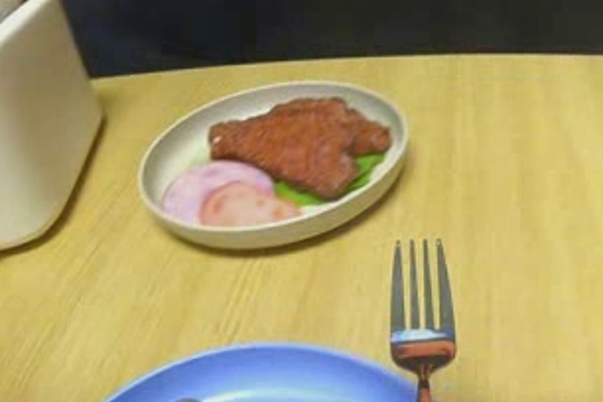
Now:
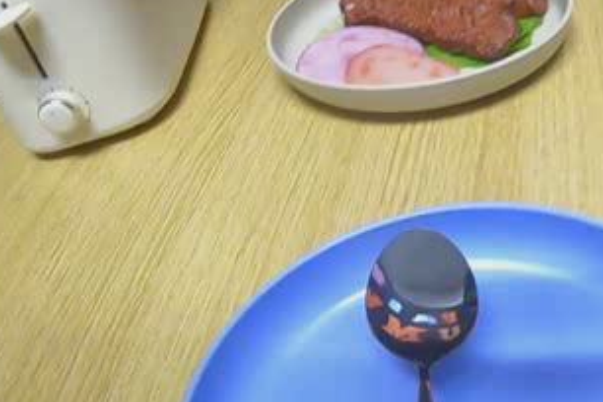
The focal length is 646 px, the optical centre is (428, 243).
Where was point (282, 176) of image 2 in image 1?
[140, 301]
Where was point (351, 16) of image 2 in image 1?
[217, 150]
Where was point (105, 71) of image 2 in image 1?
[0, 194]
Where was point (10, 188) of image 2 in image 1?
out of view
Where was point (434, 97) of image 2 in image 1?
[271, 237]
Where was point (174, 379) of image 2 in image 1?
out of view
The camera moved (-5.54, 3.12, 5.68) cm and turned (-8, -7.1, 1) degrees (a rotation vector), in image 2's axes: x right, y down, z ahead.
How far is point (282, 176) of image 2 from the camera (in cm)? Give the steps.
In image 1: (140, 301)
Lens distortion: too large to triangulate
Depth ≈ 35.1 cm
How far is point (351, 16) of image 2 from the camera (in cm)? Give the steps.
In image 1: (217, 150)
Lens distortion: too large to triangulate
Depth ≈ 43.4 cm
